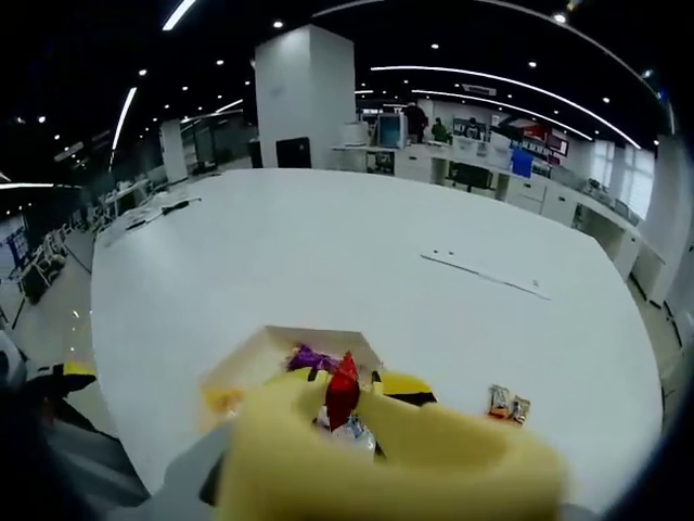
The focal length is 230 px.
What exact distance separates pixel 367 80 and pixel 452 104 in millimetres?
2490

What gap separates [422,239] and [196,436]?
530mm

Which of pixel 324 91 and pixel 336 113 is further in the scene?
pixel 336 113

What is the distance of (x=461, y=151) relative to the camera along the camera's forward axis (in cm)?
176.6

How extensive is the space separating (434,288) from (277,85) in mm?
3146

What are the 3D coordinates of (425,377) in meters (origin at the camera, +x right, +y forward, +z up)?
(0.092, 0.226, -0.124)

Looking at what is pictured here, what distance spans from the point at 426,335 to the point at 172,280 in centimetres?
48.4

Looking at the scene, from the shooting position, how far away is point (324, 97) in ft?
7.535

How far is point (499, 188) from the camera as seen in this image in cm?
213.8

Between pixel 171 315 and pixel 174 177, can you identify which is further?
pixel 174 177

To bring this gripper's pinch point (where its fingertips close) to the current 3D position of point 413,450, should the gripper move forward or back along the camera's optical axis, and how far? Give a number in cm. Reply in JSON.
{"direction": "back", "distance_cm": 7.1}

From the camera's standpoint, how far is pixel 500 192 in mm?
2023

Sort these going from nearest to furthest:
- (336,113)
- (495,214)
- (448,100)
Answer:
1. (495,214)
2. (336,113)
3. (448,100)

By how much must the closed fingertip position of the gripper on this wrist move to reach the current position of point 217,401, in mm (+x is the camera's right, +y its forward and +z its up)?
(-139, 49, -80)

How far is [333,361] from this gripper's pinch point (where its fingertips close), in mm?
105

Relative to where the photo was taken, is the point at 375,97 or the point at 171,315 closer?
the point at 171,315

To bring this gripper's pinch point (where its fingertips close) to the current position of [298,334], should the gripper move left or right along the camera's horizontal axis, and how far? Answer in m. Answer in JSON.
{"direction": "left", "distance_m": 0.063}

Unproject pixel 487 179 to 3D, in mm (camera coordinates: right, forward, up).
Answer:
(1937, 2493, 1177)

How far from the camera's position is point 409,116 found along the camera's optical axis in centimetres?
350.1

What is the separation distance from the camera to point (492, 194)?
8.301 ft

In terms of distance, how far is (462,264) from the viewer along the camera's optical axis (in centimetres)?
40.3

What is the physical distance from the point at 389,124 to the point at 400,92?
15.463 feet

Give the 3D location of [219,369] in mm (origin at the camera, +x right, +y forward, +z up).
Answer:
(-134, 204, -111)

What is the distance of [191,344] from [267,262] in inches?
8.62

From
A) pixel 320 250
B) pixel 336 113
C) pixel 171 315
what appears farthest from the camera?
pixel 336 113

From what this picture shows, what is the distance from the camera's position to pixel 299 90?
2113 millimetres

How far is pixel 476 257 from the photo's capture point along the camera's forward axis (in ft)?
1.384
